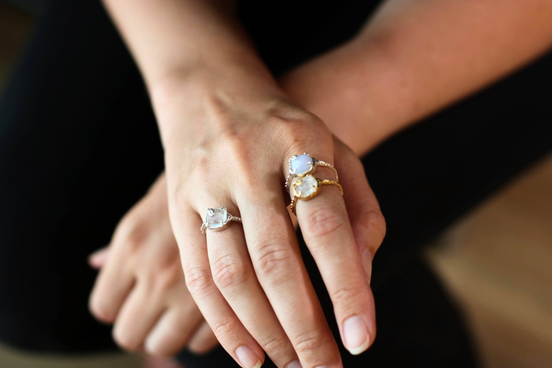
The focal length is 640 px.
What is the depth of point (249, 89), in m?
0.323
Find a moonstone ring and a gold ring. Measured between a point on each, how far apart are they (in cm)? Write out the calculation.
Moonstone ring: at (305, 167), depth ≈ 26.1 cm
Gold ring: at (309, 188), depth ≈ 25.8 cm
Difference across the image ≈ 0.9 cm
Depth difference = 26.1 - 25.8 = 0.3 cm
Straight-line distance = √(difference across the image² + depth difference²) = √(0.9² + 0.3²) = 0.9 cm
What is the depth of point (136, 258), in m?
0.364
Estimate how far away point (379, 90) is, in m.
0.352
